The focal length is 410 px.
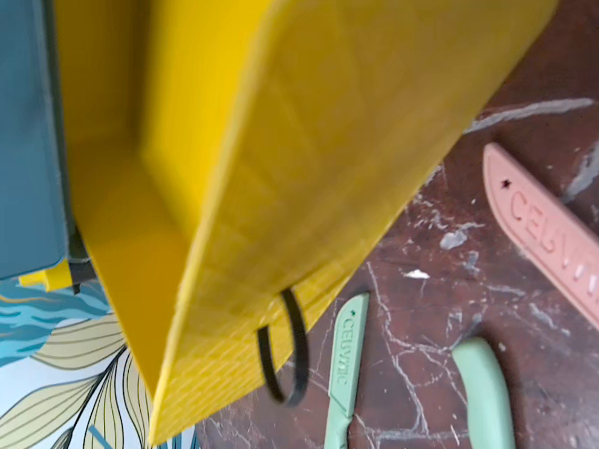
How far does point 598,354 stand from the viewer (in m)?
0.167

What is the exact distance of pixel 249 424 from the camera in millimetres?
426

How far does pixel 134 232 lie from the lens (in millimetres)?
230

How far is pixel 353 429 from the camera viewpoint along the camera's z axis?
0.939 feet

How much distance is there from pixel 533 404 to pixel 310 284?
0.406ft

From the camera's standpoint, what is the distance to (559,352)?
0.177m

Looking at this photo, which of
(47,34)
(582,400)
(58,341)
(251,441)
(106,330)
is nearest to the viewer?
(47,34)

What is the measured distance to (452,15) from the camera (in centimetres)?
6.8

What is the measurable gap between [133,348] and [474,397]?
16.1cm

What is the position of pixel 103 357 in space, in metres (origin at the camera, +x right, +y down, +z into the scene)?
(-0.322, 0.202, 0.610)

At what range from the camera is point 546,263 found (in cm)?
16.8

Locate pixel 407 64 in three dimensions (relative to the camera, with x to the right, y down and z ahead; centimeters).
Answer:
(1.6, -2.3, 6.9)

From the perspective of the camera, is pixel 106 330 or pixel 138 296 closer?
pixel 138 296

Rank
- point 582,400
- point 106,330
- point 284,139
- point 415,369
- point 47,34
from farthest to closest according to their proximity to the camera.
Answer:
point 106,330, point 415,369, point 582,400, point 47,34, point 284,139

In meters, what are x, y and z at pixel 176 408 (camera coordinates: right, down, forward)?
(-0.047, 0.066, 0.147)

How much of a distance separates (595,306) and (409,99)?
125 millimetres

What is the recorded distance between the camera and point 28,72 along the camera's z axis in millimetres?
130

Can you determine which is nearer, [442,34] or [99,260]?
[442,34]

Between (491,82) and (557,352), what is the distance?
12.8cm

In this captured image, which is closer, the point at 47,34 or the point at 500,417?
the point at 47,34

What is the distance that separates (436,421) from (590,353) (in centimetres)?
8.7

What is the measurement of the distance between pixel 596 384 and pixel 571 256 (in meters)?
0.047

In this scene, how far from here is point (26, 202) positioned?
0.543 ft
